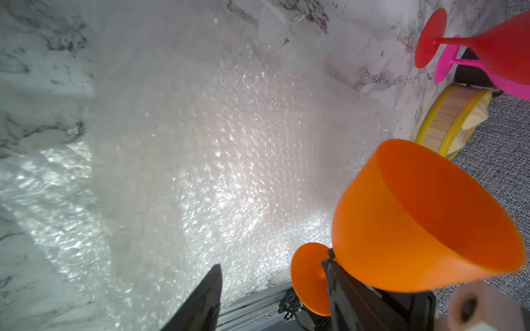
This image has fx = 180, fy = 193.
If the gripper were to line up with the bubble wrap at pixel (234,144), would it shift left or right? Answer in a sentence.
It's left for the bubble wrap.
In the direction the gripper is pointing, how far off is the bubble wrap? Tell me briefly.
Approx. 0.110 metres.
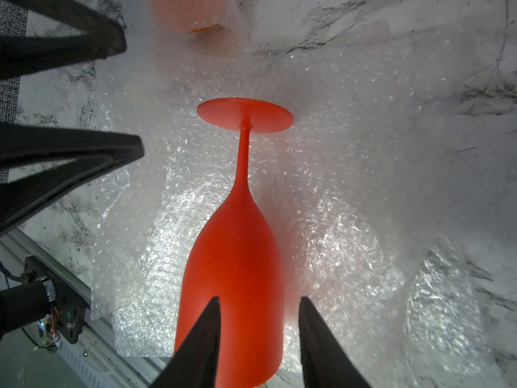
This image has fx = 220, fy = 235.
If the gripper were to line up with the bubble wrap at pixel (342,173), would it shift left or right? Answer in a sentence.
It's right for the bubble wrap at pixel (342,173).
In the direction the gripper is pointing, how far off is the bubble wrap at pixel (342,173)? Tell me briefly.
Approx. 0.116 metres.
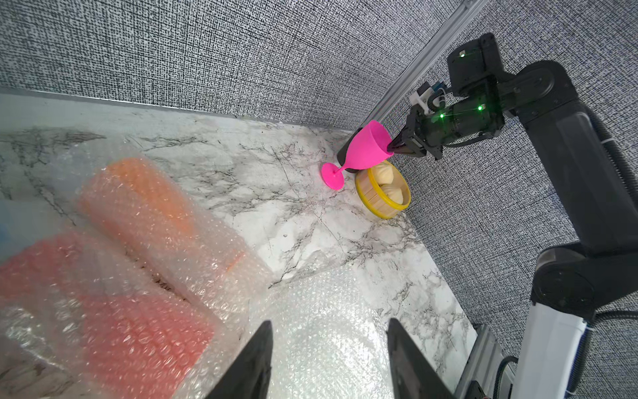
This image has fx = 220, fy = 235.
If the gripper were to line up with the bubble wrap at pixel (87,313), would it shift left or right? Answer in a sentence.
It's left for the bubble wrap at pixel (87,313).
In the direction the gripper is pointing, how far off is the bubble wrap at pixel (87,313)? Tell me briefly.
Approx. 0.064 metres.
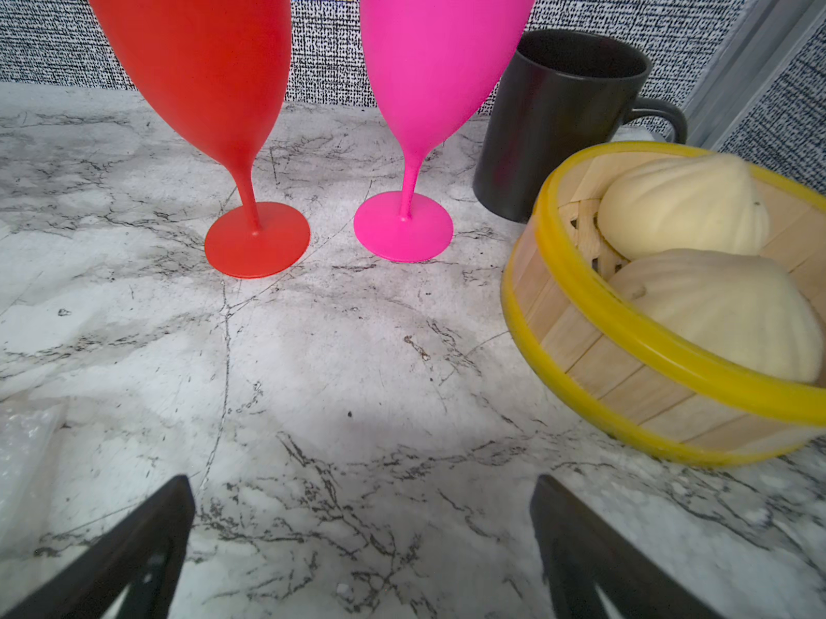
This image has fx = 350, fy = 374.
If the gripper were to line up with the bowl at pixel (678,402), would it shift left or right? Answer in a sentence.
It's right for the bowl.
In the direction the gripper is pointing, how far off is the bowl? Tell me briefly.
Approx. 0.047 metres.
